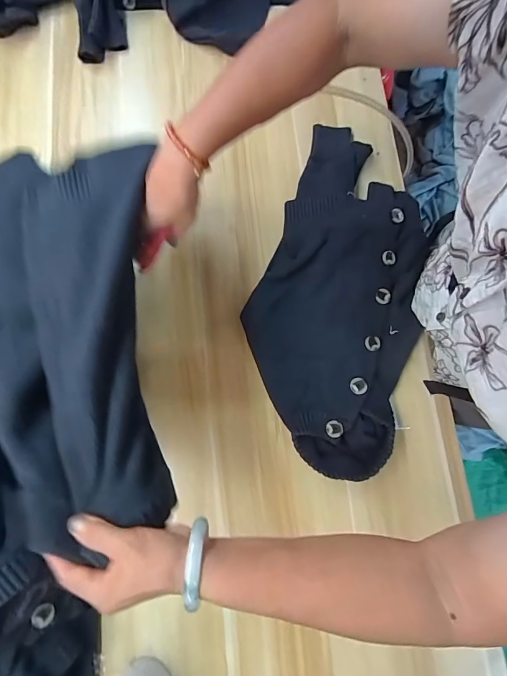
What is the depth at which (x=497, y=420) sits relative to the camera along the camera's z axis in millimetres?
296

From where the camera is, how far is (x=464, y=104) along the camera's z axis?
29.3 centimetres

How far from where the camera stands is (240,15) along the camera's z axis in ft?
2.487

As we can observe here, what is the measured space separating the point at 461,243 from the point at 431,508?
1.374ft

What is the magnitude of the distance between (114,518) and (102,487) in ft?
0.098

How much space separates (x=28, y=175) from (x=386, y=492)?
708 mm

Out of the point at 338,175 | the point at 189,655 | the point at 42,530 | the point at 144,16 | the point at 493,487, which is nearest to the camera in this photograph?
the point at 42,530

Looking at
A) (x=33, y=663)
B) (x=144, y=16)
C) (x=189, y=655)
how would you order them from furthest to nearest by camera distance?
(x=144, y=16) > (x=189, y=655) > (x=33, y=663)

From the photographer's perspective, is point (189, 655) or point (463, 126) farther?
point (189, 655)

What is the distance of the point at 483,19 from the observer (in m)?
0.231

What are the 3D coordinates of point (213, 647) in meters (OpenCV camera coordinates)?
(-0.061, 0.480, 0.541)

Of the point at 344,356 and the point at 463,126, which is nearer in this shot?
the point at 463,126

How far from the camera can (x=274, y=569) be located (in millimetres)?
290

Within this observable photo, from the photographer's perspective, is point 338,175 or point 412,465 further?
point 338,175

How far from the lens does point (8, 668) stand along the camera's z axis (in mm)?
446

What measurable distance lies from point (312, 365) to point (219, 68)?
0.682m

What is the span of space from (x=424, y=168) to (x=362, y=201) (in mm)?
1028

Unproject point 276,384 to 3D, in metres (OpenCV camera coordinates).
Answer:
(0.038, 0.075, 0.565)

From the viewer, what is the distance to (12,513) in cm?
44.3

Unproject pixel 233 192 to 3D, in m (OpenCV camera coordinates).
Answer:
(-0.038, -0.276, 0.657)

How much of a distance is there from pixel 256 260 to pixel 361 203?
0.739ft

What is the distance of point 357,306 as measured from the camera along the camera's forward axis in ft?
1.941

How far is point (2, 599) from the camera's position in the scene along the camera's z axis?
0.412 m
